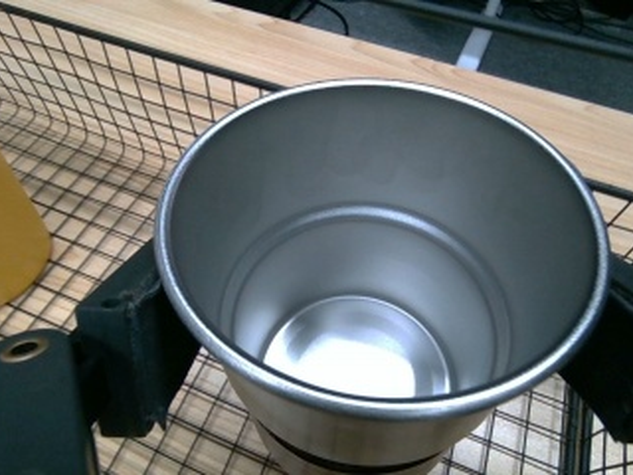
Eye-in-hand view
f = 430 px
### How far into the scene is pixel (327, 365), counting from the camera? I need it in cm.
I'd estimate 11.4 centimetres.

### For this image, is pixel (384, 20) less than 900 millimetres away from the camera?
nope

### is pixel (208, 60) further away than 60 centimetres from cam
nope

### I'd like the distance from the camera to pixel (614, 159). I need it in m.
0.257 metres, roughly.

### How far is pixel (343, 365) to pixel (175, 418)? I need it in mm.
It's about 90 millimetres.

